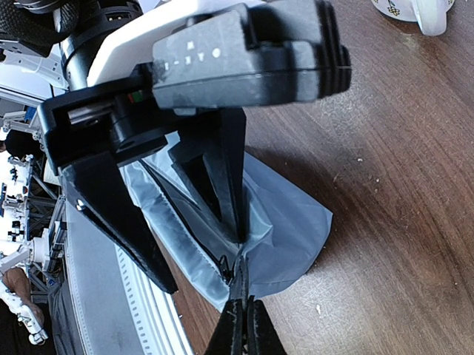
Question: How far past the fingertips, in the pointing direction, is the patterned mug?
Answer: 70mm forward.

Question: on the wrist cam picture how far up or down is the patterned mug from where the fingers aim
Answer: The patterned mug is 138mm up.

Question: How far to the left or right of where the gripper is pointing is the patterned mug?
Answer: Should be 113mm right.

